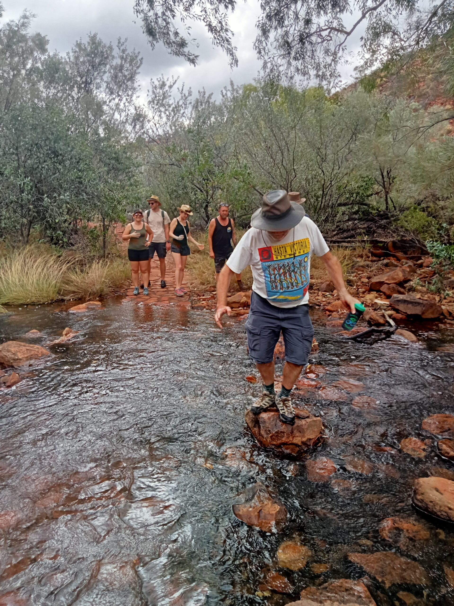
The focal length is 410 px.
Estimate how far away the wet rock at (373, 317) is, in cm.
654.3
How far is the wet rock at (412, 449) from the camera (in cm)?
328.1
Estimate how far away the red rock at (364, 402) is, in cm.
407.0
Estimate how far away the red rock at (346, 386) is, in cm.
448.4
